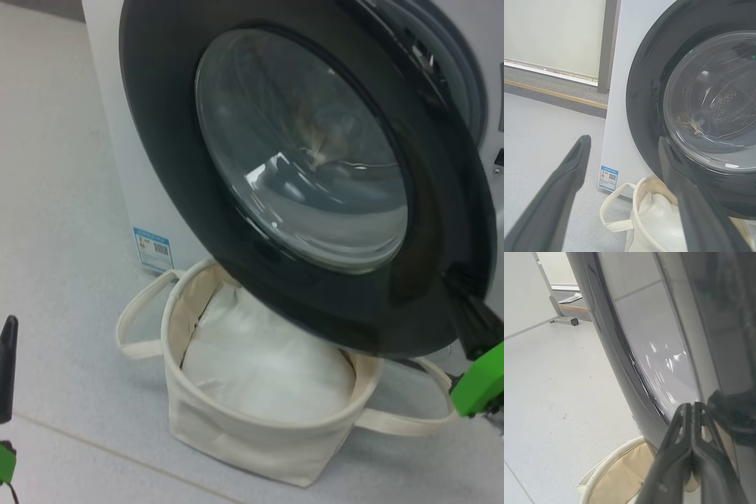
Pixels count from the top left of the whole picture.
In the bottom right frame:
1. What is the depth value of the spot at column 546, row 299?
224.7 centimetres or so.
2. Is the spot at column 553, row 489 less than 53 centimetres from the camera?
no
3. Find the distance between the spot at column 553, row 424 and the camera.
It's 107.1 centimetres away.
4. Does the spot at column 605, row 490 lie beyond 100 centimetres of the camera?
no
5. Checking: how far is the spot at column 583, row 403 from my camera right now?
Depth: 114.1 centimetres.
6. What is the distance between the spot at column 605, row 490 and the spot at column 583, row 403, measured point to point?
About 63.7 centimetres.
